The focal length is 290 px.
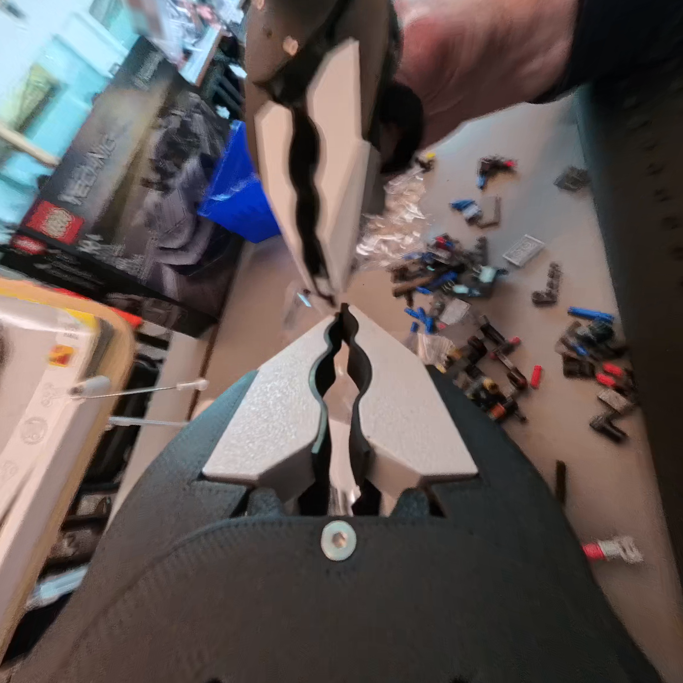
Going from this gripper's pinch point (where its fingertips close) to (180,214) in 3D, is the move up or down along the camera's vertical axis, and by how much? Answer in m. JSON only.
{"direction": "up", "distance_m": 0.193}

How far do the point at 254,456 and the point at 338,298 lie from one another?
292 millimetres

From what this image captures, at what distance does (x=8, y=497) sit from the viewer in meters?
0.206

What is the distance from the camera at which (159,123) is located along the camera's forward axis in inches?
17.84

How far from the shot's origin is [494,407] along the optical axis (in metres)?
0.193

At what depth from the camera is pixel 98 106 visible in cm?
39.1

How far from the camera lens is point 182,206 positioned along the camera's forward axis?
1.552 feet

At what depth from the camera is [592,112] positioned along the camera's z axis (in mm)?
224

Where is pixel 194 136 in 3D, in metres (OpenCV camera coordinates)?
(-0.256, -0.357, 0.499)

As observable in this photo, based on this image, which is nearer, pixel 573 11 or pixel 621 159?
pixel 573 11

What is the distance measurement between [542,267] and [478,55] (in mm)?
145

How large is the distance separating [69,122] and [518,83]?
7043 mm

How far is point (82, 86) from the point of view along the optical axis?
15.120ft

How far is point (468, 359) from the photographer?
0.222 metres

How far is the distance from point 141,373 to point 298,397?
4.305ft

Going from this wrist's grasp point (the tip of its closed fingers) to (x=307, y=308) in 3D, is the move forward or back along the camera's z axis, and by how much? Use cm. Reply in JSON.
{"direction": "forward", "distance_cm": 22.5}

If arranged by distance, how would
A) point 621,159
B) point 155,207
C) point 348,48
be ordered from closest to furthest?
point 348,48 → point 621,159 → point 155,207

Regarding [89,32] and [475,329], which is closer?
[475,329]

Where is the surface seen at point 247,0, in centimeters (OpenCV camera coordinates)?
(-79.0, -287.5, 241.6)

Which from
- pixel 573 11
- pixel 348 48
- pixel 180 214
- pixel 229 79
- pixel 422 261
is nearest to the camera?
pixel 348 48

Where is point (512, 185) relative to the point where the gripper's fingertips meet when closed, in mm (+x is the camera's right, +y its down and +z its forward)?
(158, -129, 113)

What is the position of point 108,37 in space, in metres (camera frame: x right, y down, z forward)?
(-3.846, -5.008, 4.727)

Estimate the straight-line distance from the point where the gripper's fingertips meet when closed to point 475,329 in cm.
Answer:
13.7

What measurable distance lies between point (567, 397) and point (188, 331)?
0.537 m

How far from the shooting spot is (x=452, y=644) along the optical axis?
0.039 m

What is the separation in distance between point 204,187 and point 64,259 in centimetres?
24.7
